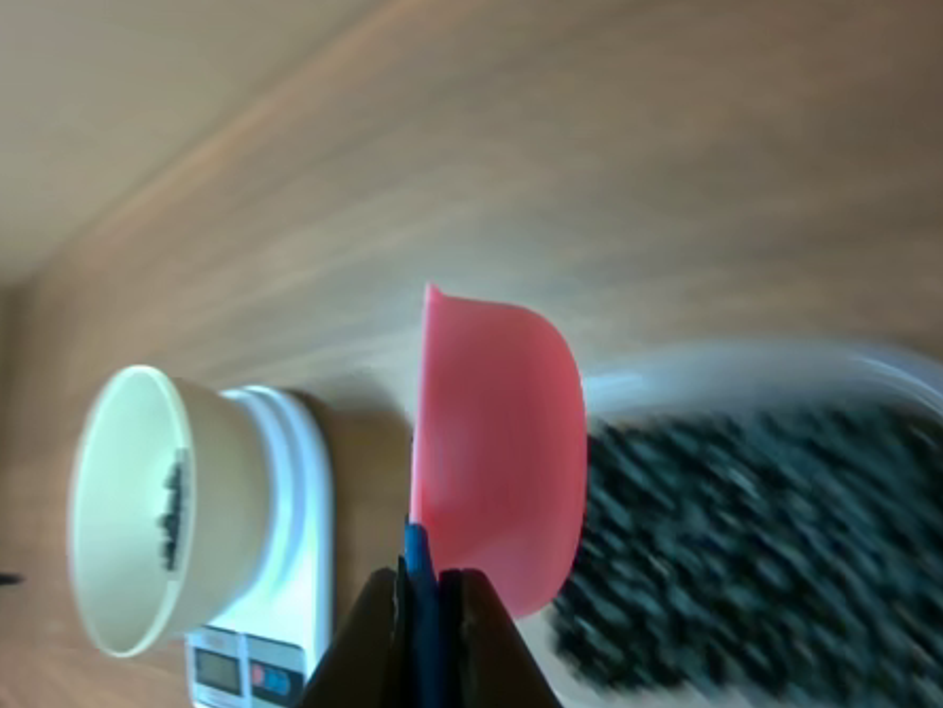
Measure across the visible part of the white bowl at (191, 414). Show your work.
Actual size ~ 13.5 cm
Edge pixels: (163, 639), (176, 380)
Size in the image = sqrt((176 - 163)**2 + (639 - 380)**2) = 259 px
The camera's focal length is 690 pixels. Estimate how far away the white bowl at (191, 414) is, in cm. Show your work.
Distance from the camera = focal length * actual size / size in the image = 690 * 13.5 / 259 = 36.0 cm
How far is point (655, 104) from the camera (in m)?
0.30
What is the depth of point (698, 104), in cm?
28.9
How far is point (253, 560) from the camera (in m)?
0.39
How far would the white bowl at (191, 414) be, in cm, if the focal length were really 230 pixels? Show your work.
Distance from the camera = focal length * actual size / size in the image = 230 * 13.5 / 259 = 12.0 cm
